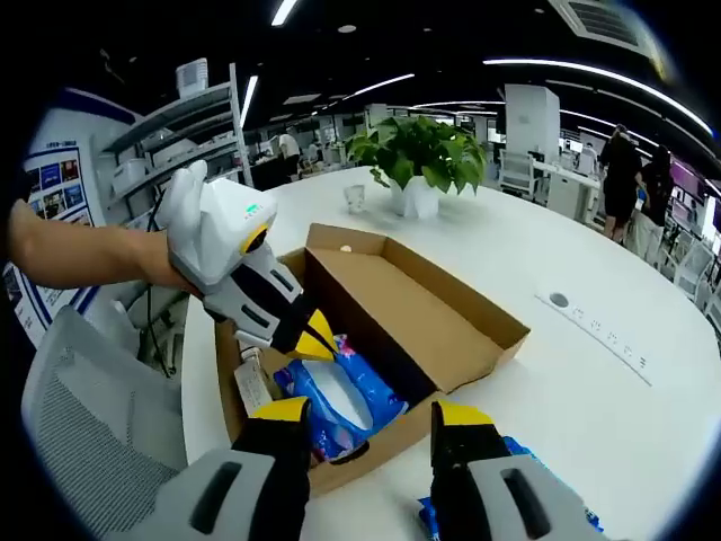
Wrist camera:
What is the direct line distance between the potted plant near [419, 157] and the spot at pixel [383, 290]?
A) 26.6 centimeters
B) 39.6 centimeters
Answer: B)
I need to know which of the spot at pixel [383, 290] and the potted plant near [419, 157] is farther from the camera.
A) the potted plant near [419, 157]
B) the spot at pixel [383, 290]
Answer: A)
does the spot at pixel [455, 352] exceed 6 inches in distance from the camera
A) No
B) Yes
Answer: B)
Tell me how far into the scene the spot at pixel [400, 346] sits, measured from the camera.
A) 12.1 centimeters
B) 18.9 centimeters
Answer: B)
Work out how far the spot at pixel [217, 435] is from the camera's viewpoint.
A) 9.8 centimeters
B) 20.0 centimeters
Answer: B)
